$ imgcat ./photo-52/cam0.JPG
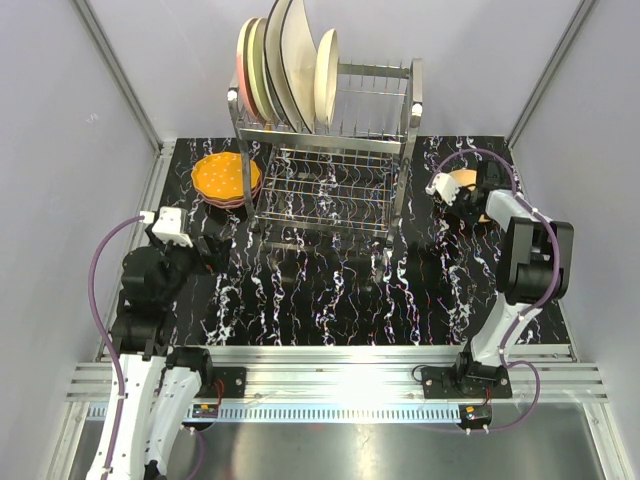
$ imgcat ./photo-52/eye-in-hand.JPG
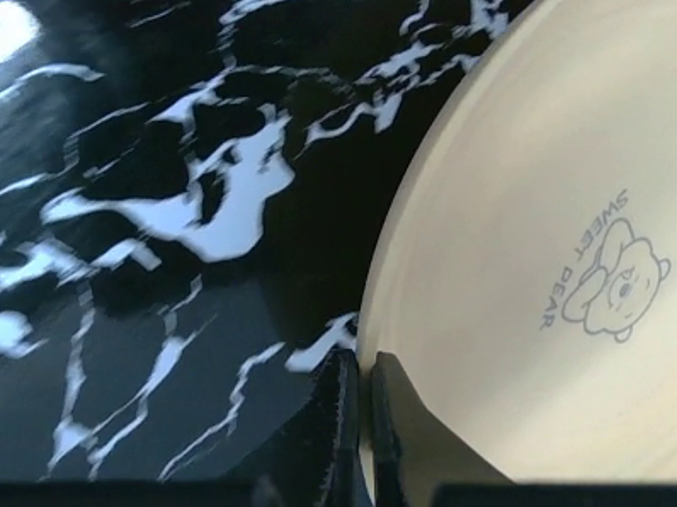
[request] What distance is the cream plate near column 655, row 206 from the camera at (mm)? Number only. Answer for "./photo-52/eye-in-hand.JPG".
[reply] 184
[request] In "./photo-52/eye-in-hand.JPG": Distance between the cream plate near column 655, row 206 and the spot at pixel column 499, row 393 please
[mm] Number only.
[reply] 69
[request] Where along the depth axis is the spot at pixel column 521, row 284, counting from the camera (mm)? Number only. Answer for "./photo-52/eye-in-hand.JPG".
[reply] 174
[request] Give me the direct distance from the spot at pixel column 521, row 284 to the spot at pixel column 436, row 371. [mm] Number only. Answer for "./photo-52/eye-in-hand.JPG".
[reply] 33
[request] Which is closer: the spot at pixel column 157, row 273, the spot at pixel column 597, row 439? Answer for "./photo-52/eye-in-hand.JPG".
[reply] spot at pixel column 157, row 273
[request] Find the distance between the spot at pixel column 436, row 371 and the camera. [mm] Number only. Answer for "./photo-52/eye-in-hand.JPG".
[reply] 166
